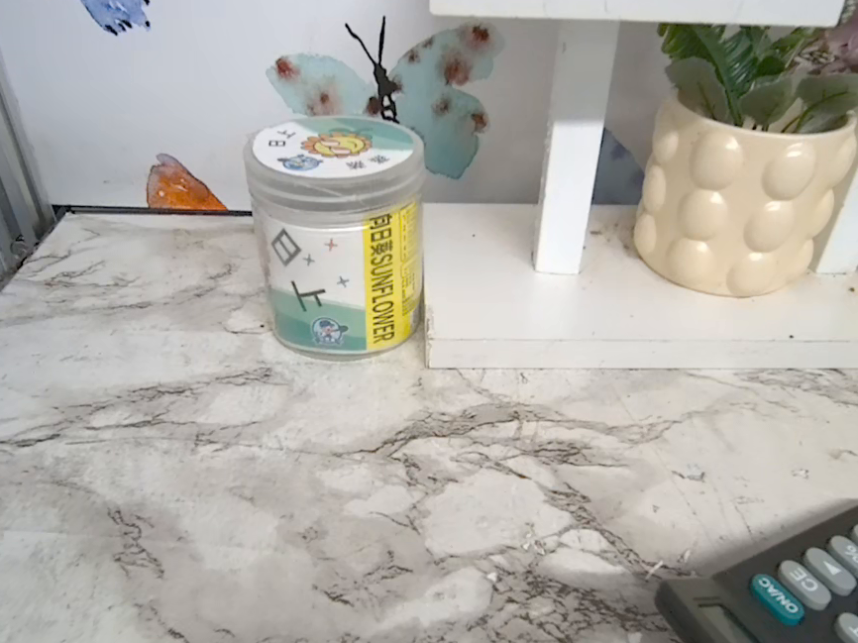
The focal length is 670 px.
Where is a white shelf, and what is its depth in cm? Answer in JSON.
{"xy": [855, 323], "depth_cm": 34.1}
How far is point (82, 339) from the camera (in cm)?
33.9
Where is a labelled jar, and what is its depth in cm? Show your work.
Position in the image: (337, 241)
Opposite edges: (258, 236), (421, 236)
Size in the image = 421 - 258 = 163 px
True size ~ 7.5 cm
Distance = focal length * true size / size in the image = 670 * 7.5 / 163 = 30.8 cm
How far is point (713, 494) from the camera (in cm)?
27.4
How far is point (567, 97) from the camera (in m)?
0.31
